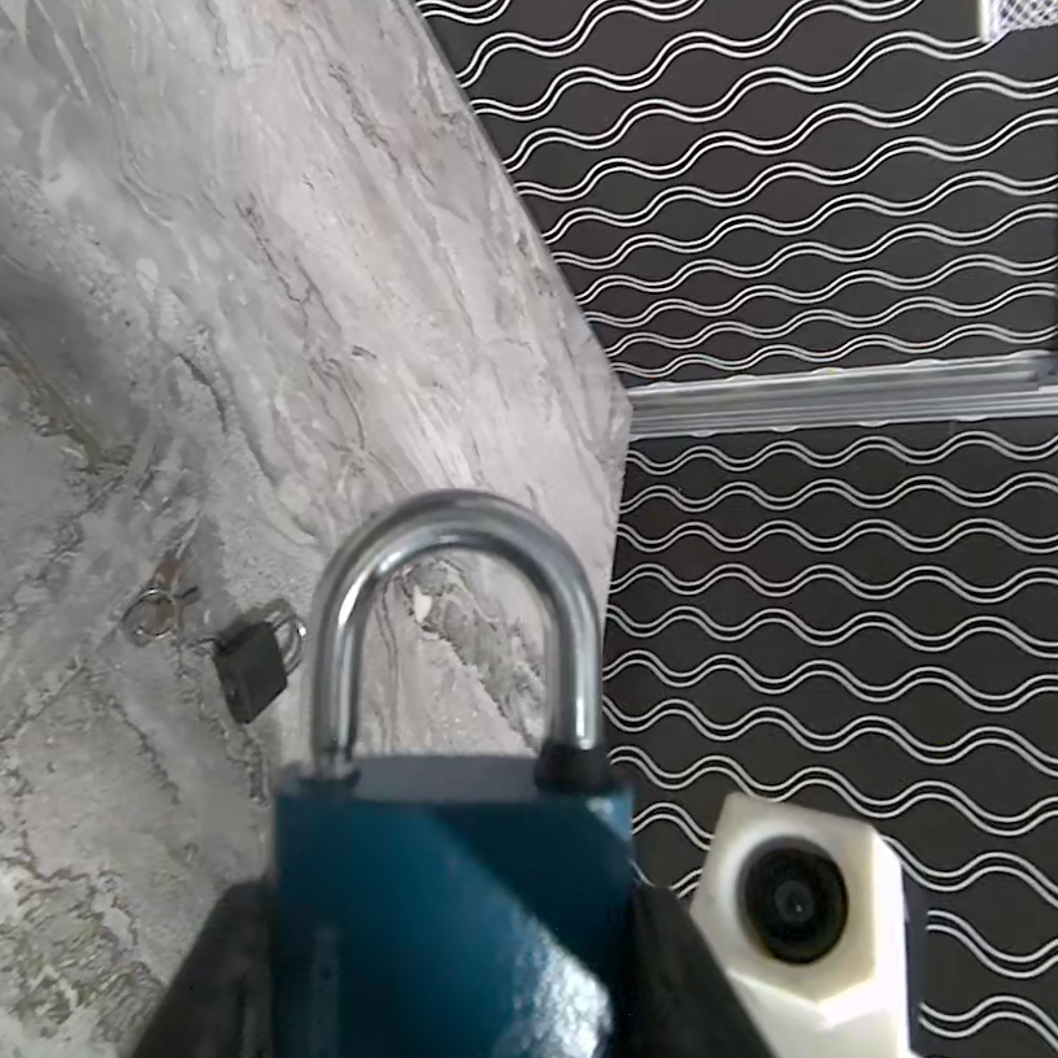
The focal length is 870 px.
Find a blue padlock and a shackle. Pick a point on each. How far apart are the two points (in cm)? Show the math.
Blue padlock: at (447, 863), depth ≈ 8.3 cm
Shackle: at (456, 518), depth ≈ 9.4 cm
Difference in the image plane ≈ 3.0 cm
Depth difference = 9.4 - 8.3 = 1.1 cm
Straight-line distance = √(difference in the image plane² + depth difference²) = √(3.0² + 1.1²) = 3.2 cm
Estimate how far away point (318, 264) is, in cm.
45.2
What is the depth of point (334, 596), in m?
0.092
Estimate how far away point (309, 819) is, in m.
0.084
